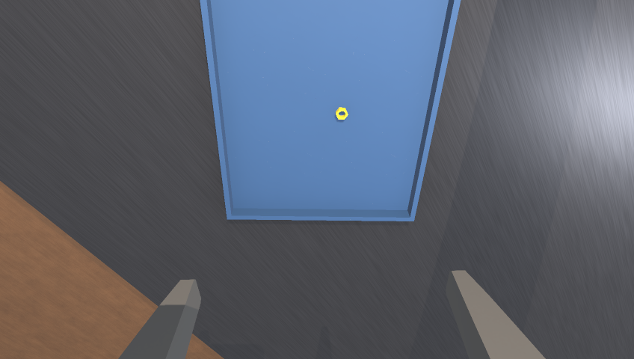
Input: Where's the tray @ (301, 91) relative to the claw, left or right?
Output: Left
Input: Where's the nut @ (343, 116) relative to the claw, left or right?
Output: Right
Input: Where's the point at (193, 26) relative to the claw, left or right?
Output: Left
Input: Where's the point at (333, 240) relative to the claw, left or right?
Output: Right
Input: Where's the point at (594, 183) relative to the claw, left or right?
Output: Right
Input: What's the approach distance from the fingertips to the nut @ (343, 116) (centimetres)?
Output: 22.7 cm
